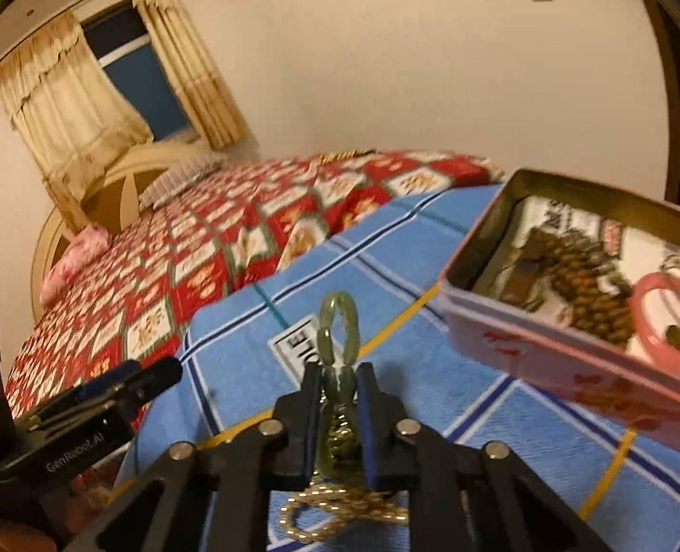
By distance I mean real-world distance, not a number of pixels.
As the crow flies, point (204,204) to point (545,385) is 96.2 centimeters.
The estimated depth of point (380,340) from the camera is 18.0 centimeters.
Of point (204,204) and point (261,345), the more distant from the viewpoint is point (204,204).
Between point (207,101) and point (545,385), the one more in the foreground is point (545,385).
